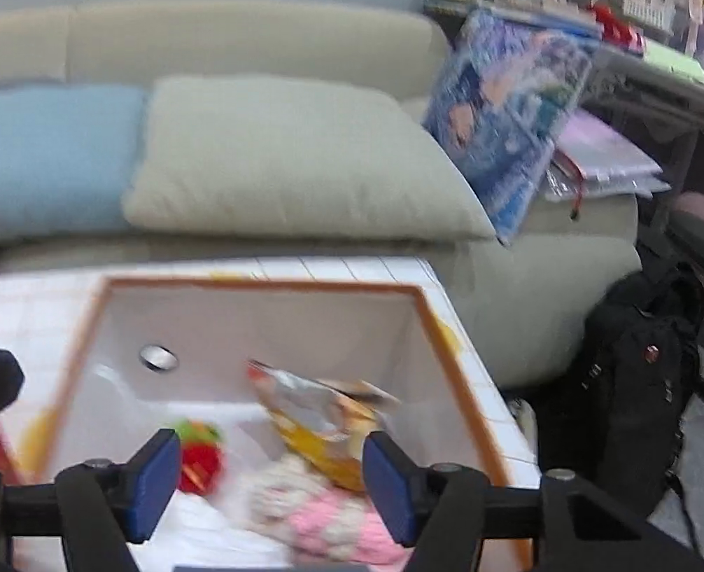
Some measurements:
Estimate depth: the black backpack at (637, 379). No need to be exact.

About 671mm.

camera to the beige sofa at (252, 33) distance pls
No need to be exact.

About 1116mm.

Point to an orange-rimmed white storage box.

(429, 329)

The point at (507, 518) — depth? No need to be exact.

About 83mm.

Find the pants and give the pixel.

I can't see the pants here.

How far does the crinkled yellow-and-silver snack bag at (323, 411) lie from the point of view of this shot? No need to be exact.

About 297mm.

